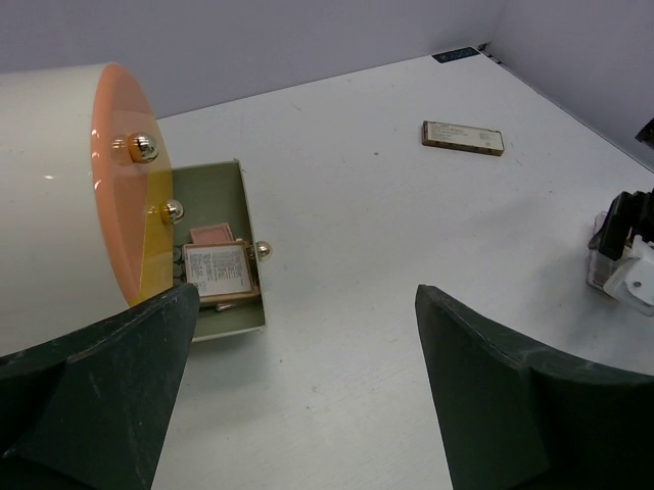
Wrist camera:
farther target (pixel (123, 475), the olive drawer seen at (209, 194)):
The olive drawer seen at (209, 194).
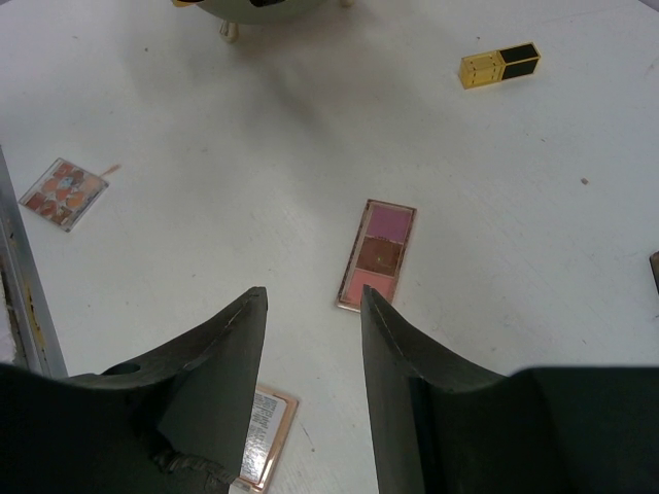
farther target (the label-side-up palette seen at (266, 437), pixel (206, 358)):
The label-side-up palette seen at (266, 437).
